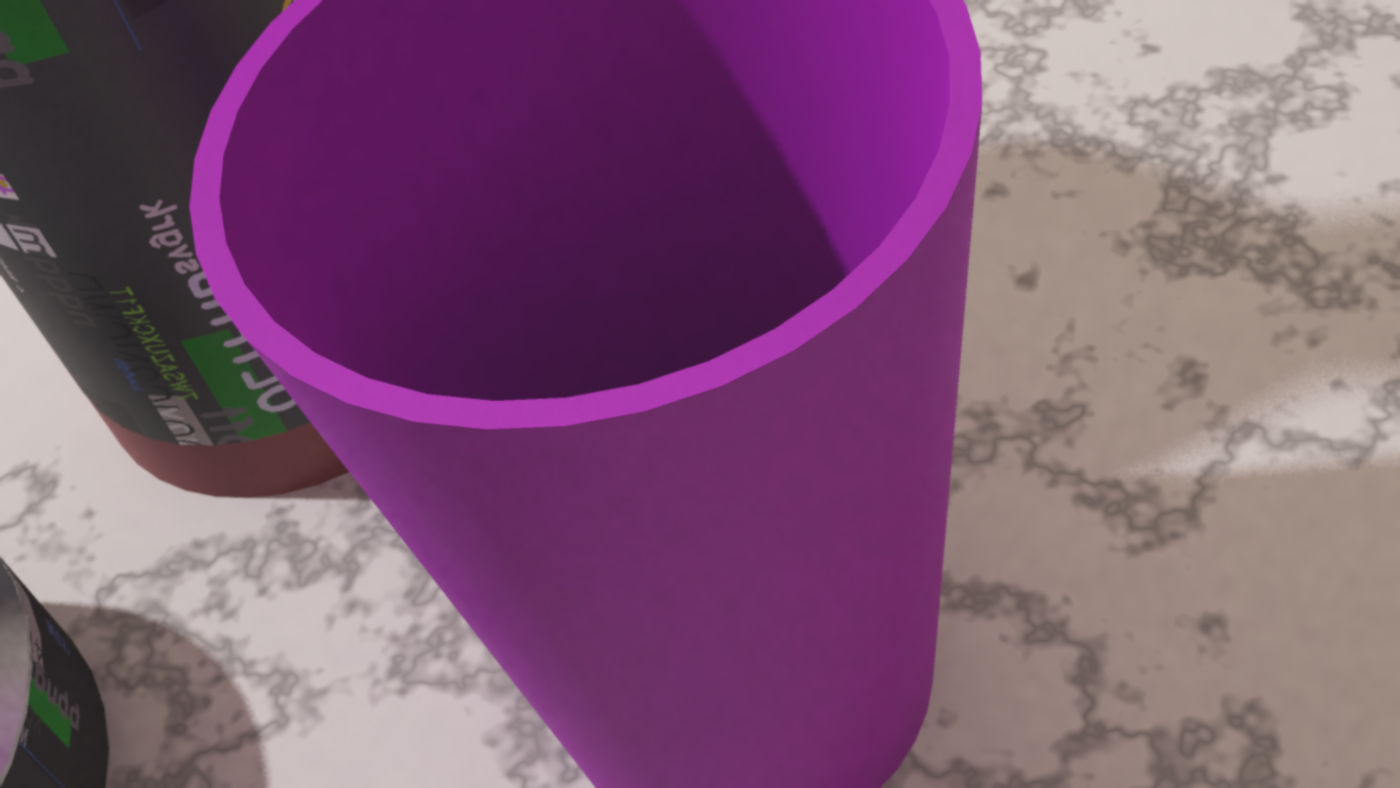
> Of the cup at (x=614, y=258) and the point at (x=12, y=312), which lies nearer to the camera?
cup at (x=614, y=258)
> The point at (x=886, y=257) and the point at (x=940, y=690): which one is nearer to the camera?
point at (x=886, y=257)
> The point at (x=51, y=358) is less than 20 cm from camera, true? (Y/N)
N.
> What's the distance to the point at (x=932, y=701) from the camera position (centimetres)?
25.5
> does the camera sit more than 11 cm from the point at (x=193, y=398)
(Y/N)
Y.
